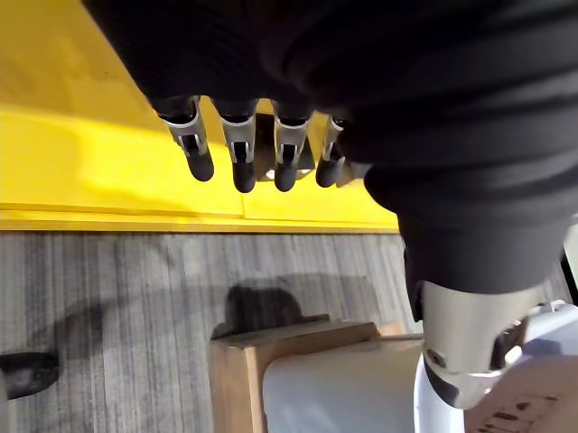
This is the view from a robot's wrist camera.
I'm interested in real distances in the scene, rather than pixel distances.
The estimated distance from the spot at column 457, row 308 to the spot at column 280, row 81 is 8.0 centimetres.
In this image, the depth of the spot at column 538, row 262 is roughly 6.2 centimetres.
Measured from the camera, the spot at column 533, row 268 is 6.3 centimetres away.
